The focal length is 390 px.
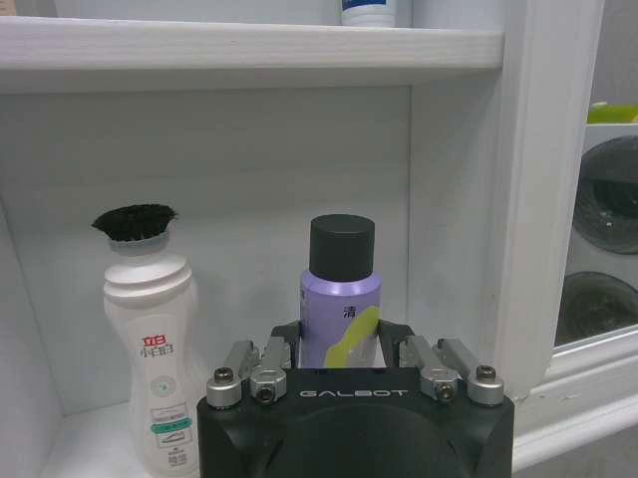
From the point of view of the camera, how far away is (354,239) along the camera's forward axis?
0.587ft

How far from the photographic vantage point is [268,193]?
0.267 m

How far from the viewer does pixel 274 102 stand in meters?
0.250

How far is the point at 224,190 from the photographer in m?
0.256

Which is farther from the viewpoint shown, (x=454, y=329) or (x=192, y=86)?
(x=454, y=329)

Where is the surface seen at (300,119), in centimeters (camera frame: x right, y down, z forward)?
(-1.2, -8.3, 25.9)

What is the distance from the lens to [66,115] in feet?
0.706

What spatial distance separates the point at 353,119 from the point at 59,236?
7.88 inches

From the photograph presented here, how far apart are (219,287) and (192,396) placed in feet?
0.304

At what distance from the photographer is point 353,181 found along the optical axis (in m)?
0.286

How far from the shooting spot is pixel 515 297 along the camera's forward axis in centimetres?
21.7

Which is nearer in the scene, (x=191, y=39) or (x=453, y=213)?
(x=191, y=39)

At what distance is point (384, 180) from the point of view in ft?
0.966

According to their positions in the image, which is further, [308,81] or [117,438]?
[117,438]

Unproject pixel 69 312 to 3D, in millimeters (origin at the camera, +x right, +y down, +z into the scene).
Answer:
(-157, 42, 245)

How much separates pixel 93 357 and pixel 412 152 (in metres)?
0.262

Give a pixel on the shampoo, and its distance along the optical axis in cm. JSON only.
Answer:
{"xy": [340, 289], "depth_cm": 18.4}

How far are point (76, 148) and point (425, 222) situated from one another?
0.750 feet
